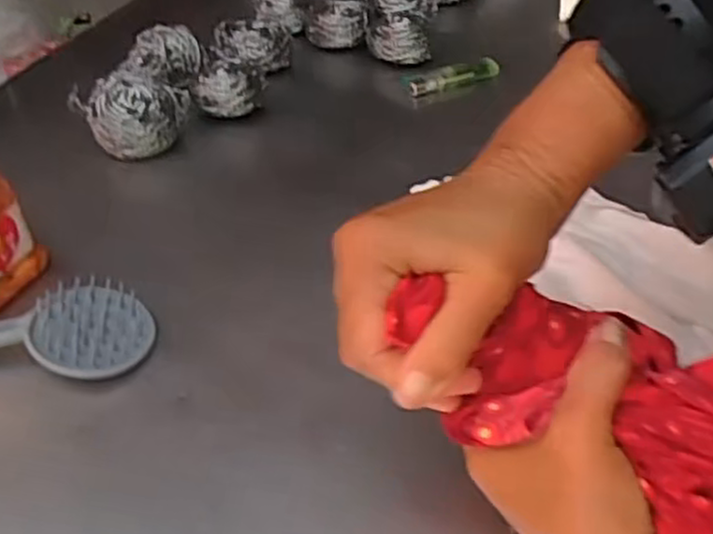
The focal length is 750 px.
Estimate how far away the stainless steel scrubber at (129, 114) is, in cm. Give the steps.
Opposite edges: (67, 104), (191, 104)
True size ≈ 9.6 cm
Size in the image = 191 - 67 = 124 px
Depth = focal length · true size / size in the image = 750 · 9.6 / 124 = 58.1 cm
